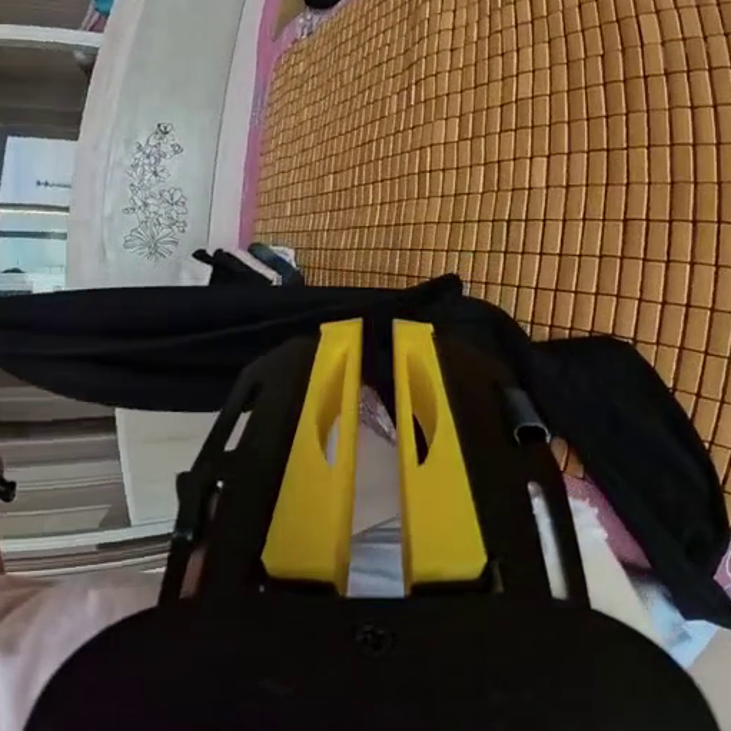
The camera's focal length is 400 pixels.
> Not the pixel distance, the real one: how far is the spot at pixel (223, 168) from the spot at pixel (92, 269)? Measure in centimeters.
54.2 cm.
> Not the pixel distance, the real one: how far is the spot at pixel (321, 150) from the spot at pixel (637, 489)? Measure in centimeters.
88.9 cm.
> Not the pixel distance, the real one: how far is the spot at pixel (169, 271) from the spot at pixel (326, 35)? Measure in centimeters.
85.1 cm.
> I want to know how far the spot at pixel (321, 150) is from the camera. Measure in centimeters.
84.5 cm.
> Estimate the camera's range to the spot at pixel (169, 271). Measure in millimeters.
1183 mm.
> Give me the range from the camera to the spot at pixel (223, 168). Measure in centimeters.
118.2 cm.
